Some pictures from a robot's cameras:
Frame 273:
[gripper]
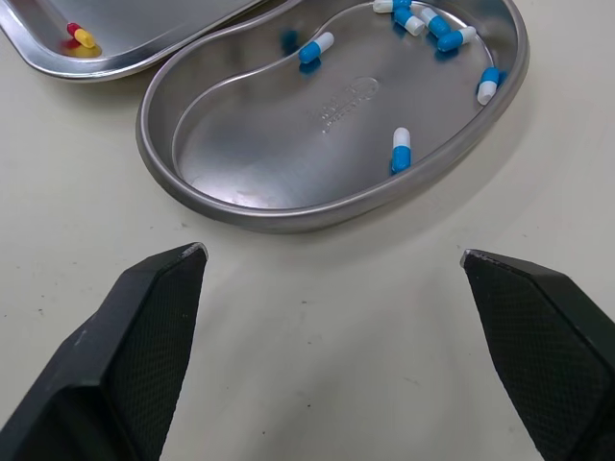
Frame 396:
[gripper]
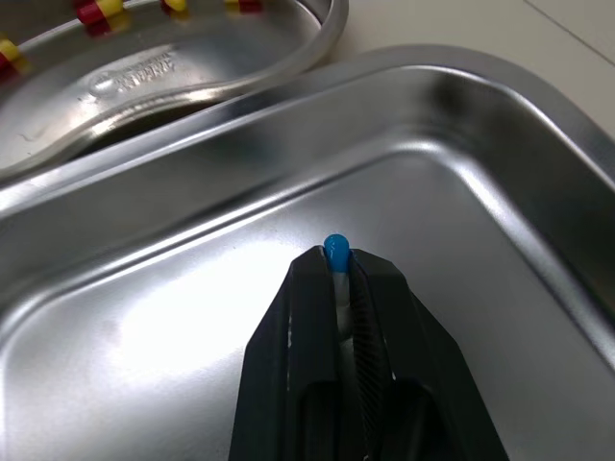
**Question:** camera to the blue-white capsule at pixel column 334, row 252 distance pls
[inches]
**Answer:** 3.8 in

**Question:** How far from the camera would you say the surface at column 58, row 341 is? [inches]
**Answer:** 4.1 in

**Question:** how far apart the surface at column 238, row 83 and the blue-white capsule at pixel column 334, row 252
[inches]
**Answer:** 2.7 in

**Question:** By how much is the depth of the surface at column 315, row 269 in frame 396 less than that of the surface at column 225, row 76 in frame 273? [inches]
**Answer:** 3.9 in

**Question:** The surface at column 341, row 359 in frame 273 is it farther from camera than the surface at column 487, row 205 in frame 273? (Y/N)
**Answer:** N

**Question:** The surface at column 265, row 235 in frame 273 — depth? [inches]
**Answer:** 5.8 in

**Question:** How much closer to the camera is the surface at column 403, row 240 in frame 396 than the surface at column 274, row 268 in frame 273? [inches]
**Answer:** 1.0 in

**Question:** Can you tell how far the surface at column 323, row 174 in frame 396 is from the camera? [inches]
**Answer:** 5.0 in

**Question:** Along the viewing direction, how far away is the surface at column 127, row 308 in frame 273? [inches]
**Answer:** 2.5 in

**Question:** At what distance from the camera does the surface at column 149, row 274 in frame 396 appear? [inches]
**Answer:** 4.5 in

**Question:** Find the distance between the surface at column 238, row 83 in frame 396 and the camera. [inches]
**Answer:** 4.9 in

